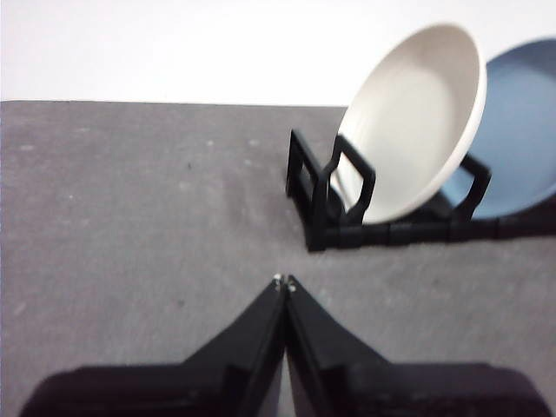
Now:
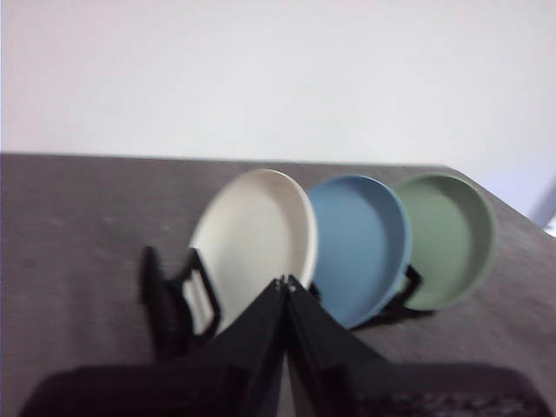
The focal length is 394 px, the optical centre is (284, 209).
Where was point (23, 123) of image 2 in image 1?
[180, 75]
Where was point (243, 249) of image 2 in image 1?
[394, 132]
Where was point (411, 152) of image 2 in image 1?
out of view
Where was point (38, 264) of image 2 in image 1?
[197, 168]
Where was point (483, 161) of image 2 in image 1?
out of view
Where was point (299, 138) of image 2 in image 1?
hidden
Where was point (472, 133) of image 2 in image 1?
out of view
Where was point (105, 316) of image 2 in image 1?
[257, 203]
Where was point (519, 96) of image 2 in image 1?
out of view
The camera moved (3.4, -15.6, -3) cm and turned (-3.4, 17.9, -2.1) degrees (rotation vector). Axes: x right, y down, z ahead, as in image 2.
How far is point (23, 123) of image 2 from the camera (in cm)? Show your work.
Same point in image 1: (180, 75)
Lens distortion: small
Without the rotation = (180, 75) rotated by (3.4, -17.9, 2.1) degrees = (33, 19)
Parallax in y = 19 − 123 = -104 px
Pixels from centre = 19 − 209 = -190 px
Depth = (focal length × move down − pixels from centre × move ahead) / parallax = (394 × (-15.6) − (-190) × (-3)) / (-104) = (-6146.4 − 570) / (-104) = -6716.4 / (-104) = 64.6 cm
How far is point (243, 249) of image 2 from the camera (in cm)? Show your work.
Same point in image 1: (394, 132)
Lens distortion: small
Without the rotation = (394, 132) rotated by (3.4, -17.9, 2.1) degrees = (272, 112)
Parallax in y = 112 − 249 = -137 px
Pixels from centre = 112 − 209 = -97 px
Depth = (focal length × move down − pixels from centre × move ahead) / parallax = (394 × (-15.6) − (-97) × (-3)) / (-137) = (-6146.4 − 291) / (-137) = -6437.4 / (-137) = 47.0 cm
